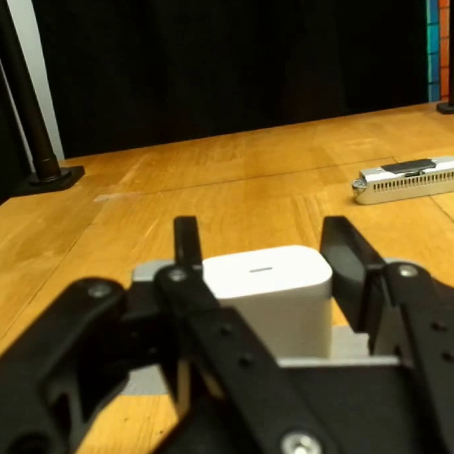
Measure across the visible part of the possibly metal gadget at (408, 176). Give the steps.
True span ≈ 3.0 cm
Edges: (406, 162), (412, 197)
Apparent span = √((412 - 406)² + (197 - 162)²) = 36 px
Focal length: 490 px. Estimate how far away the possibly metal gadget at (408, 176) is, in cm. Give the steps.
Distance = focal length × true span / apparent span = 490 × 3.0 / 36 = 40.8 cm
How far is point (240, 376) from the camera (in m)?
0.08
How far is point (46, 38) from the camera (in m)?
0.74
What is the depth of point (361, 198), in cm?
41.6
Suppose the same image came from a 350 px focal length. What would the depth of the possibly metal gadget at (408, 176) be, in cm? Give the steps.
Distance = focal length × true span / apparent span = 350 × 3.0 / 36 = 29.2 cm
